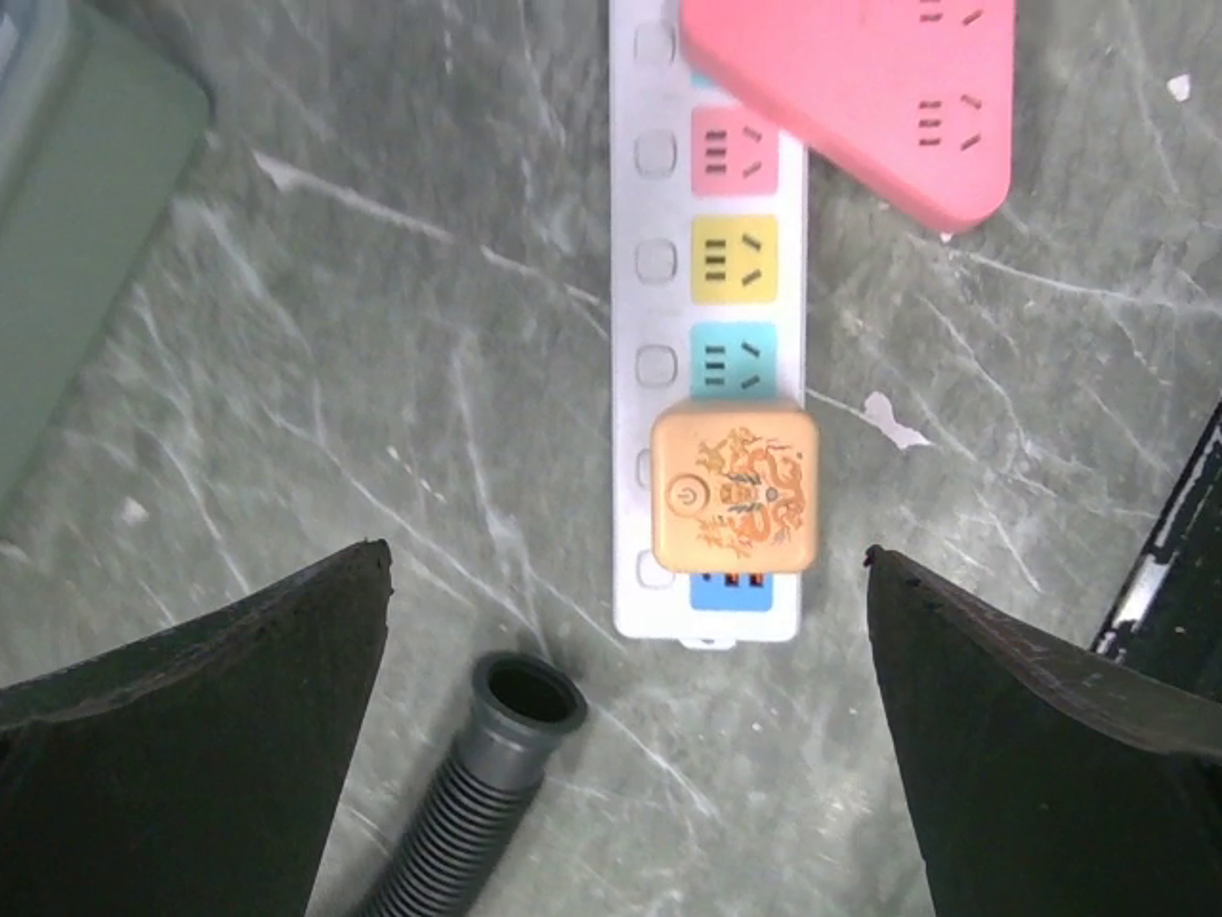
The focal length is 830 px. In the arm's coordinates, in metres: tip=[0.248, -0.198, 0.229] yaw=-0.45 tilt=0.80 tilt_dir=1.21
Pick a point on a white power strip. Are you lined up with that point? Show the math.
White power strip: pixel (709, 167)
Where the gripper would land if lowered vertically: (676, 482)
Offset right in the picture ≈ 0.007 m
Offset up in the picture ≈ 0.119 m
Picture right, in the arm's axes = (cos(yaw), sin(yaw)) = (cos(-0.45), sin(-0.45)) = (0.900, -0.435)
Picture up, in the arm's axes = (-sin(yaw), cos(yaw)) = (0.435, 0.900)
Move = offset right × picture right + offset up × picture up = 0.007 × (0.900, -0.435) + 0.119 × (0.435, 0.900) = (0.058, 0.104) m
Target = tip + move = (0.248, -0.198) + (0.058, 0.104) = (0.306, -0.094) m
Length of the move = √(0.058² + 0.104²) = 0.119 m
Lined up (within 0.02 m)? 0.119 ≥ 0.02, so no
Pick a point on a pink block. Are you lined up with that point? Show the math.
Pink block: pixel (877, 75)
Where the gripper would land if lowered vertically: (676, 482)
Offset right in the picture ≈ 0.066 m
Offset up in the picture ≈ 0.141 m
Picture right, in the arm's axes = (cos(yaw), sin(yaw)) = (cos(-0.45), sin(-0.45)) = (0.900, -0.435)
Picture up, in the arm's axes = (-sin(yaw), cos(yaw)) = (0.435, 0.900)
Move = offset right × picture right + offset up × picture up = 0.066 × (0.900, -0.435) + 0.141 × (0.435, 0.900) = (0.121, 0.098) m
Target = tip + move = (0.248, -0.198) + (0.121, 0.098) = (0.369, -0.100) m
Length of the move = √(0.121² + 0.098²) = 0.156 m
Lined up (within 0.02 m)? 0.156 ≥ 0.02, so no
